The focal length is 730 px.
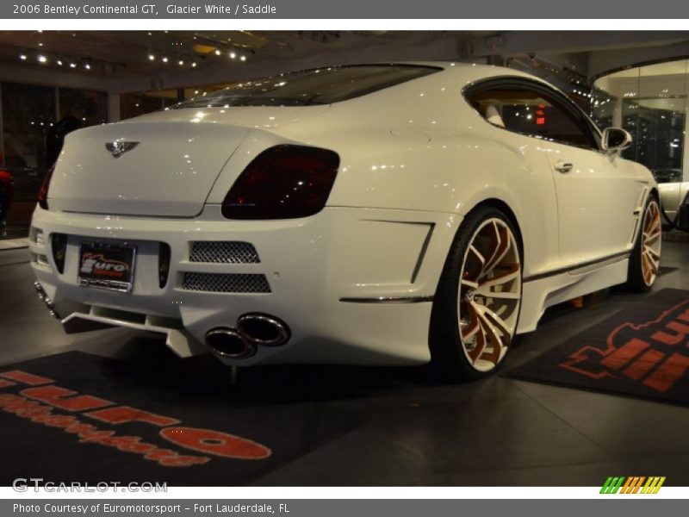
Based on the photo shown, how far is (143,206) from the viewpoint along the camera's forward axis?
245 centimetres

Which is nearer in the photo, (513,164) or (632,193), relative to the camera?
(513,164)

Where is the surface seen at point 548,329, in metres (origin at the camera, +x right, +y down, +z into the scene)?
(1.06, 0.37, 3.82)

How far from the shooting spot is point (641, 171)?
15.3 ft

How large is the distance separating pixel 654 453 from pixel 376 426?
84 cm

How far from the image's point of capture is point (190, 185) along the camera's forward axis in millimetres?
2367

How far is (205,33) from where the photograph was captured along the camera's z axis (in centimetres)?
1255

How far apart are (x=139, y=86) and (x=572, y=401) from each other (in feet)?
59.9

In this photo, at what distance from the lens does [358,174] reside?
2334 mm

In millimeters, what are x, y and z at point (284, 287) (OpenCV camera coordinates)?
(-185, 89, 2258)

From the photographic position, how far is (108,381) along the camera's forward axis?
2.88 metres

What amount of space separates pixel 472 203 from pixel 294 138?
2.43 ft

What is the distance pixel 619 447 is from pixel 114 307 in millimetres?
1711

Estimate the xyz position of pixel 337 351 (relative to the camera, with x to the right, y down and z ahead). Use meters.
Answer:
(-0.02, 0.31, 2.44)

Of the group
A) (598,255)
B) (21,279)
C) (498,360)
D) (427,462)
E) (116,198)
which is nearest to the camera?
(427,462)

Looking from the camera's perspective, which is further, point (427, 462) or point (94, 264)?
point (94, 264)

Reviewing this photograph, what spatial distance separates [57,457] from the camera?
2111 millimetres

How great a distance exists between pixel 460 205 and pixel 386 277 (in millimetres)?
423

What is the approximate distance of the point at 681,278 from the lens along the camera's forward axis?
5.68 meters

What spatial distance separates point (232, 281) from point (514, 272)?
1301 mm

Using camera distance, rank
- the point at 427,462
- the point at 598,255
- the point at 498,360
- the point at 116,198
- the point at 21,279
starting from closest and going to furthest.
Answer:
1. the point at 427,462
2. the point at 116,198
3. the point at 498,360
4. the point at 598,255
5. the point at 21,279

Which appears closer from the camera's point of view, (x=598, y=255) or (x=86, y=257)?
(x=86, y=257)

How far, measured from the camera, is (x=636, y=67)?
509 inches
